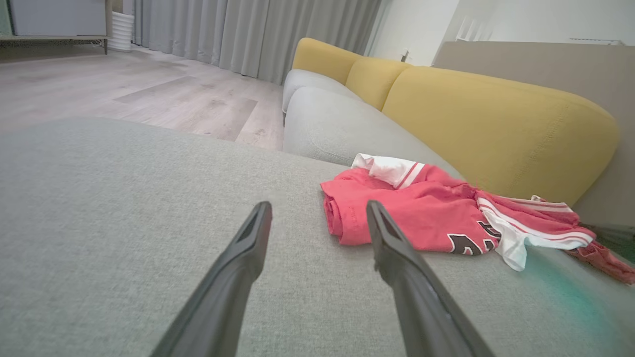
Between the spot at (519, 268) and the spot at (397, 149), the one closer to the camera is the spot at (519, 268).
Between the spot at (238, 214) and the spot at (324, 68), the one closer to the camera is the spot at (238, 214).
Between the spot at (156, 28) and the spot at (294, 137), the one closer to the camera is the spot at (294, 137).
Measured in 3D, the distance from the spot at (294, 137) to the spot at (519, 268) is 68 centimetres.
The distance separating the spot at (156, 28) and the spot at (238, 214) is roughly 394 centimetres.
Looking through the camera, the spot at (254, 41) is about 315 centimetres away.
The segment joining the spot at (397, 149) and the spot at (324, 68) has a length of 224 centimetres.
